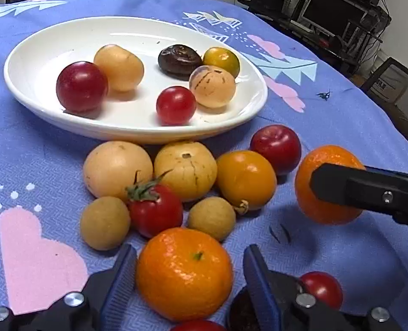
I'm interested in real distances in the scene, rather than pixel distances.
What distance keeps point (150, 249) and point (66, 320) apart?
2.07 inches

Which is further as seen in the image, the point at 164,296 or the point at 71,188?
the point at 71,188

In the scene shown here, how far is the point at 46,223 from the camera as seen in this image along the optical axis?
0.419ft

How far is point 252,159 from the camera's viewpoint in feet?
0.541

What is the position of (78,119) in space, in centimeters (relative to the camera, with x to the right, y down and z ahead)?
(-7.3, -2.8, 14.0)

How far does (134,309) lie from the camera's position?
111 mm

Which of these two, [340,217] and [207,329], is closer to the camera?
[207,329]

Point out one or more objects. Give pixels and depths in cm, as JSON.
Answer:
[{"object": "plate", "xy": [40, 52], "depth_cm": 22.1}]

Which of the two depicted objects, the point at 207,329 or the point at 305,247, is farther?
the point at 305,247

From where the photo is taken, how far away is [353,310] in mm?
137

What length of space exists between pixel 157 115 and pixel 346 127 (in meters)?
0.254

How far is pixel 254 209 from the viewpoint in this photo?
0.164m

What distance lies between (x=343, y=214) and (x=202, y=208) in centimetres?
7.7

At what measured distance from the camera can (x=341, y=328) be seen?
2.49 inches

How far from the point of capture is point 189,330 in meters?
0.092

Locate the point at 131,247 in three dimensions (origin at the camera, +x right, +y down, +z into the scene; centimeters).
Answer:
(-3.2, 3.6, 10.8)

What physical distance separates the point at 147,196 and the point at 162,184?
0.022m

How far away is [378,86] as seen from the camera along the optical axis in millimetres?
1218
